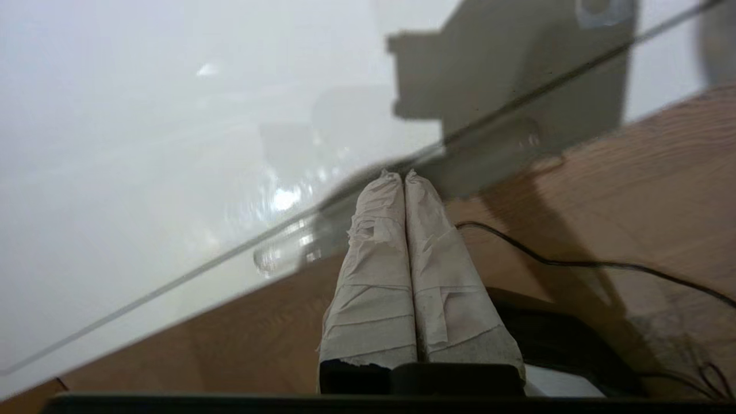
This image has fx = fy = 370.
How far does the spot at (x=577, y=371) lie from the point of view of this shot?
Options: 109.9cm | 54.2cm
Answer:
54.2cm
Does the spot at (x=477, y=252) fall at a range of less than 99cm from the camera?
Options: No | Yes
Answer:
Yes
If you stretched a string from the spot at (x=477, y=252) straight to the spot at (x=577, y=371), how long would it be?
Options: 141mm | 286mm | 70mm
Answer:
286mm
